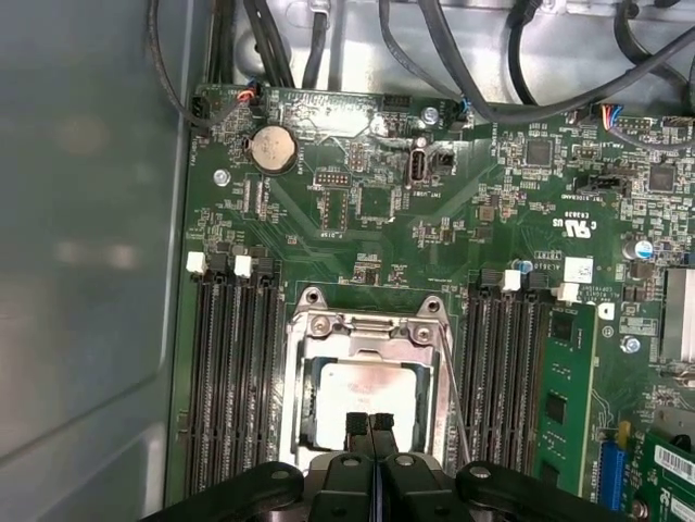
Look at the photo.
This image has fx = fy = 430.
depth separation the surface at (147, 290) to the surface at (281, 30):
0.042m
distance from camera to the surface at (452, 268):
0.199m
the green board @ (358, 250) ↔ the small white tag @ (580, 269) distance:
0.103m
